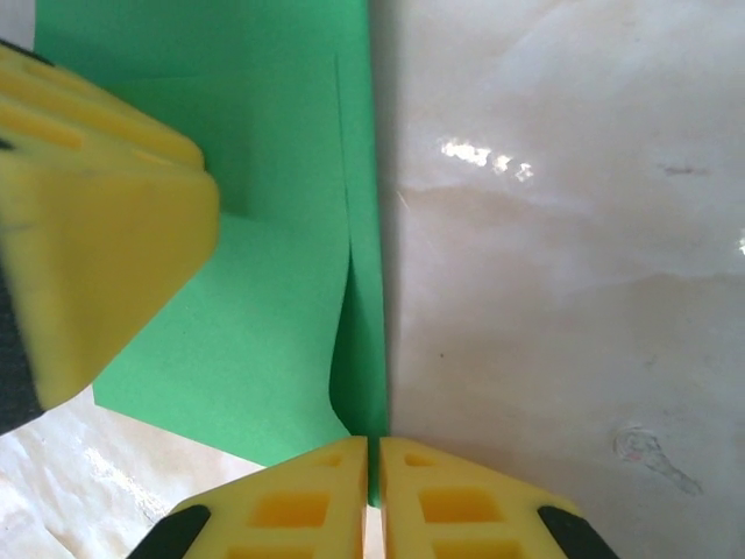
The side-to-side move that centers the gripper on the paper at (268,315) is 2.2cm left.
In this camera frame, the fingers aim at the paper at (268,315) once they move up.
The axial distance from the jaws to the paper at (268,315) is 1.5cm.
